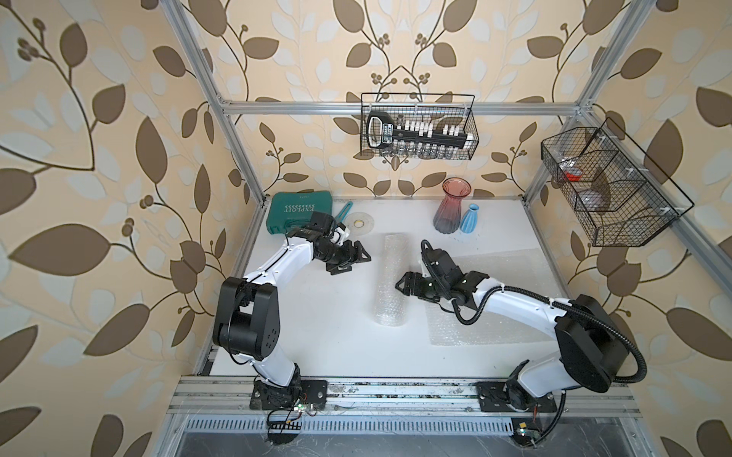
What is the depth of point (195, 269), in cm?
84.1
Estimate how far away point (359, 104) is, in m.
0.901
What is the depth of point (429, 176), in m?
1.173
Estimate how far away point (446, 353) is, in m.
0.844
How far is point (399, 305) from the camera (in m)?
0.847
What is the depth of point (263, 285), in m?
0.485
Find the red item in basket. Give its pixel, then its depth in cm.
(572, 174), 82.1 cm
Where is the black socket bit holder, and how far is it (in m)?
(410, 137), 0.852 m
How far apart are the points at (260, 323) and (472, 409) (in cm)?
61.9
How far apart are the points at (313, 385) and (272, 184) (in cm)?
81.5
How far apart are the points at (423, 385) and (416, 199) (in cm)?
72.7
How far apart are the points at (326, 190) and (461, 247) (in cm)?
61.7
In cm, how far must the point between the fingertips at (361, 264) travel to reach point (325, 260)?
14.7
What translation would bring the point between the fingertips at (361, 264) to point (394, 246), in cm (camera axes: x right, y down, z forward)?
10.7, -5.0, 8.9
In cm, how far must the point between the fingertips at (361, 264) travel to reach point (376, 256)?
15.9
